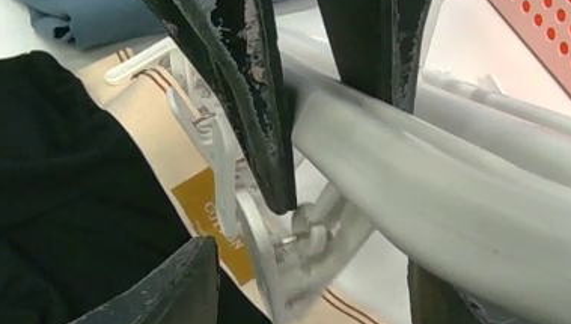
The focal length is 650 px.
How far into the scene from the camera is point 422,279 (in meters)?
0.128

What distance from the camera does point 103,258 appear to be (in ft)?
0.948

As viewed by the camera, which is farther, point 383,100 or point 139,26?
point 139,26

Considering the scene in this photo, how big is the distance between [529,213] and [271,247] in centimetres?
7.1

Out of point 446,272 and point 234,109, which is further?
point 234,109

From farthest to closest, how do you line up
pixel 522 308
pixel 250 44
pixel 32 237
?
1. pixel 32 237
2. pixel 250 44
3. pixel 522 308

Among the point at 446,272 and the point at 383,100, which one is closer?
the point at 446,272

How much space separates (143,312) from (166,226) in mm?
210

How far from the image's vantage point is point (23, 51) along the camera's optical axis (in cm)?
36.8

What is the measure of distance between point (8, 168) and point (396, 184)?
24.9cm

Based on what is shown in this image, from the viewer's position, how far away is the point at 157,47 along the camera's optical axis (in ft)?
1.191

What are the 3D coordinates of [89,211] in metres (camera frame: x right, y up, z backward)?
(-0.089, -0.023, -0.302)

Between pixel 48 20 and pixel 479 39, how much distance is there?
0.279m

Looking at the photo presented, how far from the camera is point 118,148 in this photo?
0.327 metres

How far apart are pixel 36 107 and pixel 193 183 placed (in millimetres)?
92

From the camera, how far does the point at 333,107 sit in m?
0.117

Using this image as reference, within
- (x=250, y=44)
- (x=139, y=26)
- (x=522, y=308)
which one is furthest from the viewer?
(x=139, y=26)

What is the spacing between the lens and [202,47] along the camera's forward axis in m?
0.117

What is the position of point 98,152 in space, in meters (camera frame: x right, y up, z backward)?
(-0.090, 0.004, -0.322)

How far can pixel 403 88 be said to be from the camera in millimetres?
127

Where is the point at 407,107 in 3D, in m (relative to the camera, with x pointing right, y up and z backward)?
(0.025, 0.011, -0.130)

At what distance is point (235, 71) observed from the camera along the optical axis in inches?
4.41

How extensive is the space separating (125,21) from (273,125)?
275 mm
